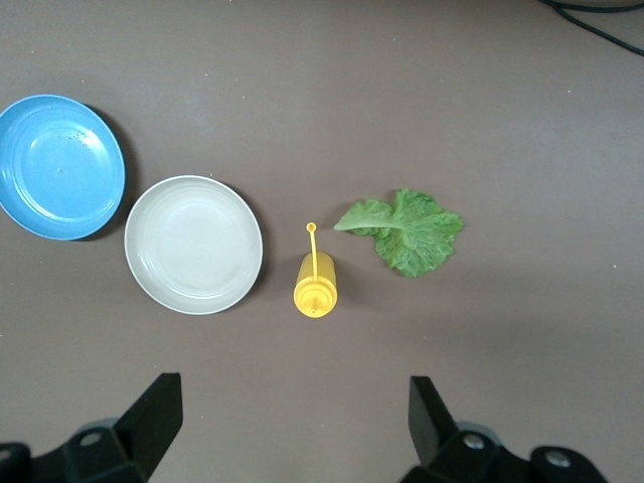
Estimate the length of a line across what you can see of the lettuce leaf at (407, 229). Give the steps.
Actual size ≈ 14.0 cm
Edges: (365, 200), (447, 257)
Apparent size = √((447 − 365)² + (257 − 200)²) = 100 px
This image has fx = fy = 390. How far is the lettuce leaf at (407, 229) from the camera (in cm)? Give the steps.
Depth = focal length × actual size ÷ apparent size = 390 × 14.0 ÷ 100 = 54.6 cm
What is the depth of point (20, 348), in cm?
61.5
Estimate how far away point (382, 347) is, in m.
0.583
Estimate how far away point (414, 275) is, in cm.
55.4
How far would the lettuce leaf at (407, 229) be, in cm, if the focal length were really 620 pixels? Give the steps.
Depth = focal length × actual size ÷ apparent size = 620 × 14.0 ÷ 100 = 86.8 cm
